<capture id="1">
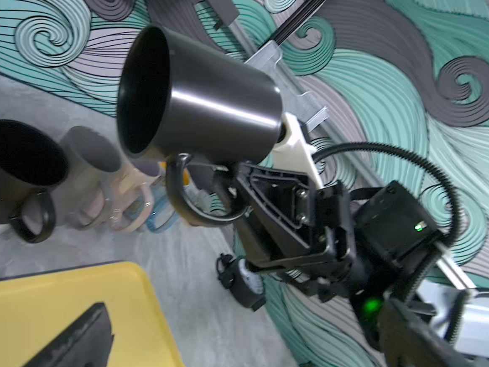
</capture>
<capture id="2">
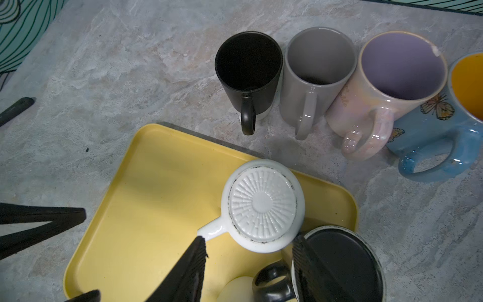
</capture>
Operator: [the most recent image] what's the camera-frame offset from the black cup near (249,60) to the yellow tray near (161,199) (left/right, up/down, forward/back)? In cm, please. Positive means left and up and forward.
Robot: 14.3, -20.5, 1.9
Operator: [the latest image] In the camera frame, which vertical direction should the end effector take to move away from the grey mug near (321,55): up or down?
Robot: down
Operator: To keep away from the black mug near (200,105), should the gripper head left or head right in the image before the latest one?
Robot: right
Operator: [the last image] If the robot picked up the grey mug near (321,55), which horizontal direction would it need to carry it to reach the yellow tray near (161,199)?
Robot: left
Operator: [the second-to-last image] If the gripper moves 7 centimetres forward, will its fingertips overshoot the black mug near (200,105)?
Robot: no
